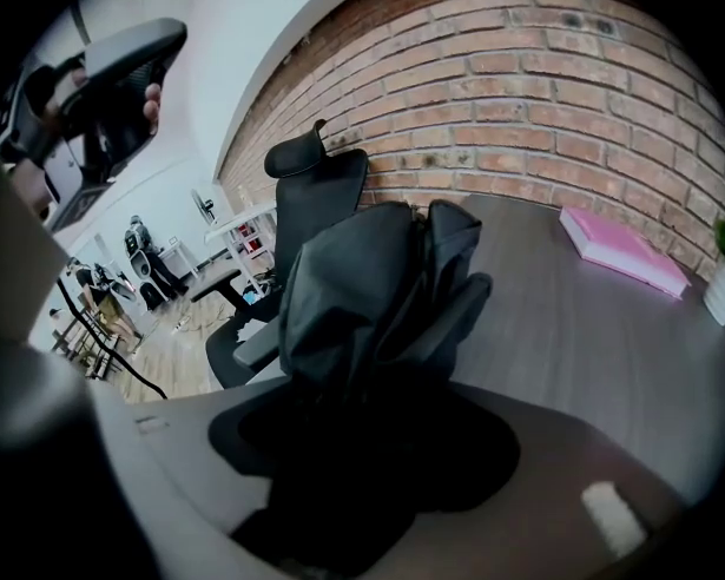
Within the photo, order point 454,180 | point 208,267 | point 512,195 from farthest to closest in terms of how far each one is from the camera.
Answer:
point 208,267
point 454,180
point 512,195

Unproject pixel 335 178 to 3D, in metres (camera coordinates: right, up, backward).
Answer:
(-0.095, 0.391, -0.563)

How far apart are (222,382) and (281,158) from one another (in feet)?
2.720

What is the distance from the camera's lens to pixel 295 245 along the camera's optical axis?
72.4 centimetres

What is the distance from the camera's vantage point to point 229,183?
2.111 metres

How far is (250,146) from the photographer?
1072 millimetres

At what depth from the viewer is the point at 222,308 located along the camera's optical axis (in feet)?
5.253

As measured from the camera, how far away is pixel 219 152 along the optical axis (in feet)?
4.294

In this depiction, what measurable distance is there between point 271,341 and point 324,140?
2.557ft

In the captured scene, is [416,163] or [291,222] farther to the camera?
[291,222]

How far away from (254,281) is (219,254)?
9.667 feet

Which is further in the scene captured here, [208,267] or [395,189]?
[208,267]

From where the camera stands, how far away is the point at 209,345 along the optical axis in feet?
1.821

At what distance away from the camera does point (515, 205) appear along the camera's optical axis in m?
0.306

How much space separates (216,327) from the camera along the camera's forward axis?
1.383 m

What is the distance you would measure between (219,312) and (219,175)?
2610 mm

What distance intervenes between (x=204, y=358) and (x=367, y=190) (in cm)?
166.8

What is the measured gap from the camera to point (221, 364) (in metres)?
0.478

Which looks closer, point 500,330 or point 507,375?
point 507,375

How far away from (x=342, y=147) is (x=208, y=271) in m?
3.558

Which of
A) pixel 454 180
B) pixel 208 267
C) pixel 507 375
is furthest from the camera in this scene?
pixel 208 267

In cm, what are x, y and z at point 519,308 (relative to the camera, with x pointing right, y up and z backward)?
(15.4, -1.8, -14.2)

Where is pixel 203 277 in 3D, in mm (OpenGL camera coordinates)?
(-2829, 226, -2544)
